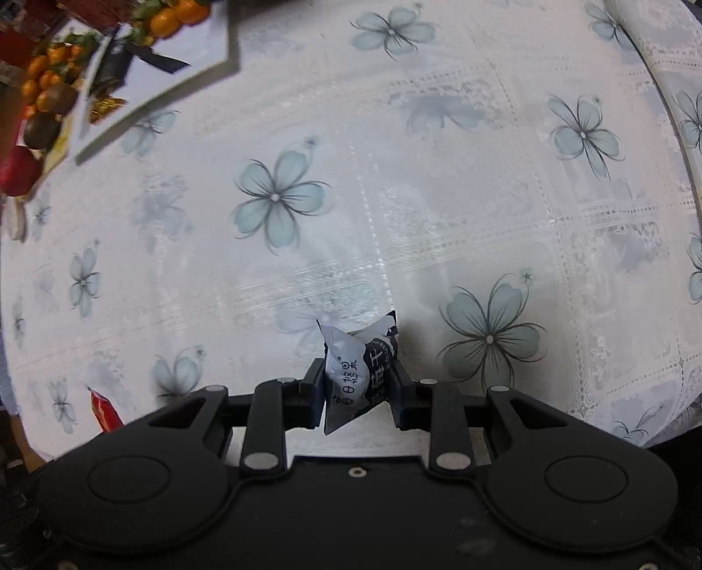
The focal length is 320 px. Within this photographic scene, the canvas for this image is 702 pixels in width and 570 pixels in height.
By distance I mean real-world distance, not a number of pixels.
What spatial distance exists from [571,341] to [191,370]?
29.3 centimetres

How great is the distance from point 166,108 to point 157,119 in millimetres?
15

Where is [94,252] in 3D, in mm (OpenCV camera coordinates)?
(-282, -36, 262)

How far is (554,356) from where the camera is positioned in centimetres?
19.8

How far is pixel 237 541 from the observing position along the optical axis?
0.116ft

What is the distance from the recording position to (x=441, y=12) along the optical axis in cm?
21.4

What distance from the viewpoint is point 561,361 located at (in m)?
0.196

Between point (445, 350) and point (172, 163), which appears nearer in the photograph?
point (445, 350)

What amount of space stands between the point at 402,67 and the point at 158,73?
0.885 ft

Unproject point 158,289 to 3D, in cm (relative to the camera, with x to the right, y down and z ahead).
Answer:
(-17.5, 0.2, 24.5)

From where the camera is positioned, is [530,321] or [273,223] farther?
[273,223]

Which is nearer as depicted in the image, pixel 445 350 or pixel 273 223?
pixel 445 350

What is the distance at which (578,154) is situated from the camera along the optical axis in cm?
19.6

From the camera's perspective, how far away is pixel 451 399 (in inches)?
3.32

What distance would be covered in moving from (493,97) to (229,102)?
223 millimetres

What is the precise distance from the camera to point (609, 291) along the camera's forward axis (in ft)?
0.624

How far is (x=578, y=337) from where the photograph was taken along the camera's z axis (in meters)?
0.192

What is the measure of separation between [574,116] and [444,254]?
0.545ft

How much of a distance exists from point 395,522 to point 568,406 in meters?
0.206

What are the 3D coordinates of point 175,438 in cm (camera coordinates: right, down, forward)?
(-4.0, 3.3, 5.7)

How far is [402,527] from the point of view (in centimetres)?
4.1
